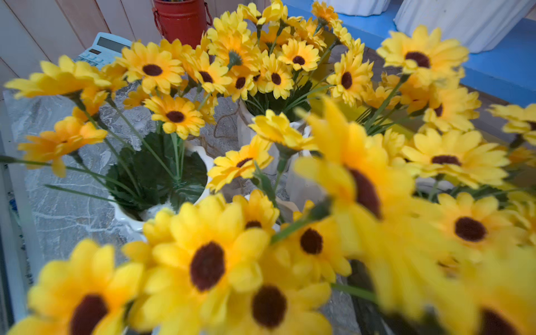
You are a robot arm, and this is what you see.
Q: Does the bloom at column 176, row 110 lie within pixel columns 0 to width / 2?
A: Yes
Q: If the white ribbed pot at column 477, row 22 were knocked straight sideways toward the farther of the photo's left and right edges, which edge would it head for, right or left?
A: Left
Q: Would a person facing the camera need to reach to their right to get the bloom?
A: Yes
Q: Turned upside down by a half turn, would the image show the white ribbed pot at column 477, row 22 in its right half?
A: No
